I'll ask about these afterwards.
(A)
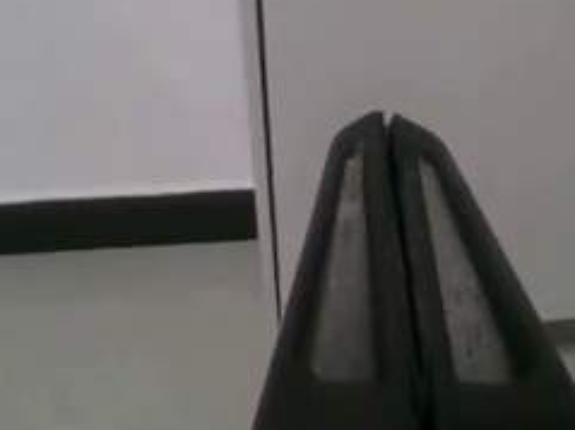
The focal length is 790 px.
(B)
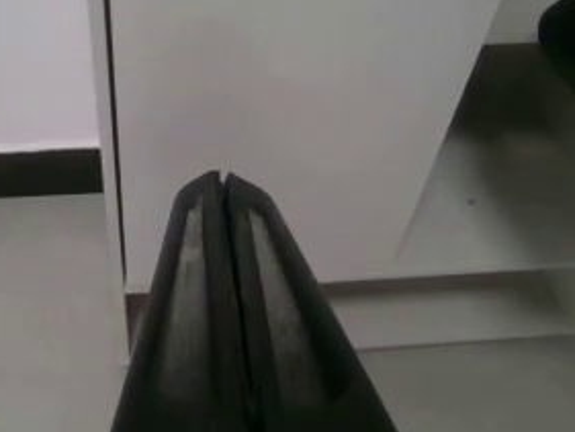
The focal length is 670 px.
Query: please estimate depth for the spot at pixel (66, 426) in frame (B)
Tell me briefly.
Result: 55.1 cm.
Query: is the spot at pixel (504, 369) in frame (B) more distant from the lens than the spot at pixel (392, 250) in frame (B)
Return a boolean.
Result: true
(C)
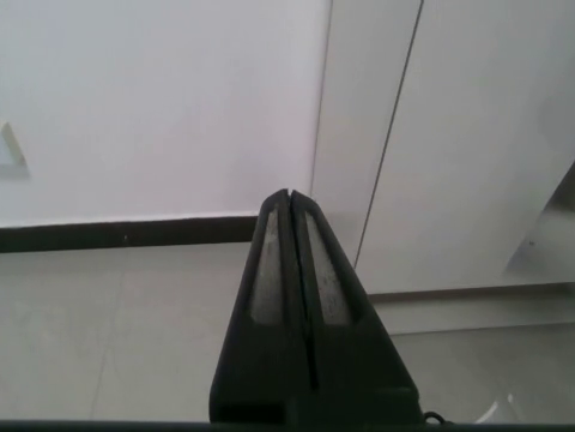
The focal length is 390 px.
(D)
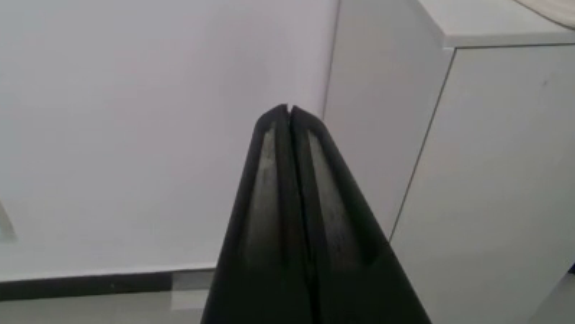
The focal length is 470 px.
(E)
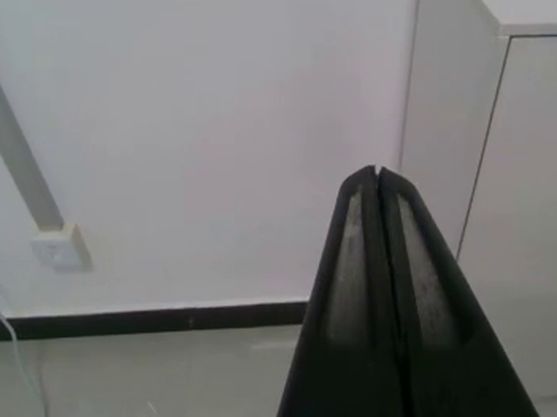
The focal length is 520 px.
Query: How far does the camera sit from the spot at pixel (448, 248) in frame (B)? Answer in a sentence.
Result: The camera is 59.2 cm from the spot at pixel (448, 248) in frame (B).
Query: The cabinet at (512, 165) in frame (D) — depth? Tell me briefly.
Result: About 38.5 cm.
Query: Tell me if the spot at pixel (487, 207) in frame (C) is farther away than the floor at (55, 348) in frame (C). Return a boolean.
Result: false
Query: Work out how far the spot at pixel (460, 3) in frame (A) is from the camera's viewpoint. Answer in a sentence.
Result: That's 39.6 cm.
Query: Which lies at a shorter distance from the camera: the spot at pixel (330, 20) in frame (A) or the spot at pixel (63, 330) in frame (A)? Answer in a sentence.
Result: The nearer one is the spot at pixel (330, 20) in frame (A).
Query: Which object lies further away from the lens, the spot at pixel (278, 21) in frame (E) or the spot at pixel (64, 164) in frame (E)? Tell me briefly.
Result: the spot at pixel (64, 164) in frame (E)
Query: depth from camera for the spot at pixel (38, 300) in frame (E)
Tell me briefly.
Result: Somewhere near 88.7 cm.
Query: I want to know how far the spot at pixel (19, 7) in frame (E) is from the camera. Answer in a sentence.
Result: The spot at pixel (19, 7) in frame (E) sits about 57.9 cm away.
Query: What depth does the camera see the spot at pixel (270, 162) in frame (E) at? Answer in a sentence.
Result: Its depth is about 71.5 cm.
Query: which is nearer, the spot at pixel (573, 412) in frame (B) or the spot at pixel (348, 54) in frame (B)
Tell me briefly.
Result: Looks like the spot at pixel (348, 54) in frame (B).
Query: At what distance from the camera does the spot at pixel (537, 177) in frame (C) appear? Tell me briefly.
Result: 44.9 cm.
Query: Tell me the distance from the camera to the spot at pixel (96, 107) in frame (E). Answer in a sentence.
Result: Its depth is about 65.8 cm.
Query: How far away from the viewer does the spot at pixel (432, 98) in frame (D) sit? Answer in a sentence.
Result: It's roughly 32.3 cm from the lens.
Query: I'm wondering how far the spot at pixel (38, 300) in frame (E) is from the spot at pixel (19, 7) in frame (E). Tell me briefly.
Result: Estimated: 49.5 cm.
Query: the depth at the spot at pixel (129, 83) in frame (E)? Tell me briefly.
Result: 63.7 cm, roughly.
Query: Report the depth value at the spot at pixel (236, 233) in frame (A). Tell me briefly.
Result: Looks like 77.4 cm.
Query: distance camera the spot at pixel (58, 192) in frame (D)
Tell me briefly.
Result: 65.8 cm.
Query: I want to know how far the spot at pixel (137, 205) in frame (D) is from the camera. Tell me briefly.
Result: Roughly 70.4 cm from the viewpoint.
